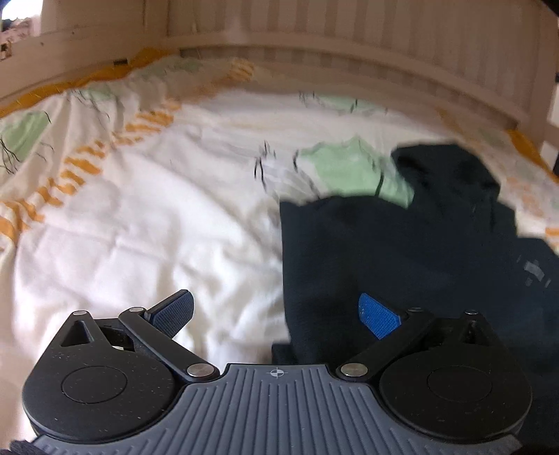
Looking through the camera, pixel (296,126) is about 45 cm away.
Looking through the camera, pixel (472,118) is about 81 cm away.
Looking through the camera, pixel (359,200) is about 26 cm away.
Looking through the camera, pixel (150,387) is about 5 cm away.
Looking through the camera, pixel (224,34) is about 85 cm away.
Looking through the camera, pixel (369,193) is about 29 cm away.
